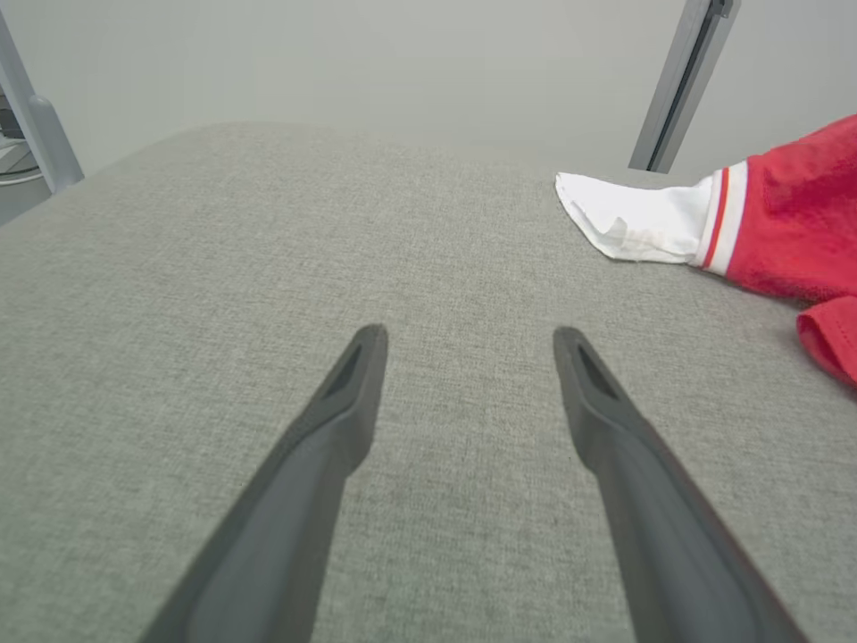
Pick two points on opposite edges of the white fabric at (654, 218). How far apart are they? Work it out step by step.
Actual size ≈ 8.0 cm
Edges: (570, 217), (705, 220)
Apparent size = √((705 - 570)² + (220 - 217)²) = 135 px
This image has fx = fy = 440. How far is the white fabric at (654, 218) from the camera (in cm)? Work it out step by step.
Distance = focal length · actual size / apparent size = 440 · 8.0 / 135 = 26.1 cm
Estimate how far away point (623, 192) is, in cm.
27.8
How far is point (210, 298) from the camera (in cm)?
19.8
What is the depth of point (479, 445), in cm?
15.7
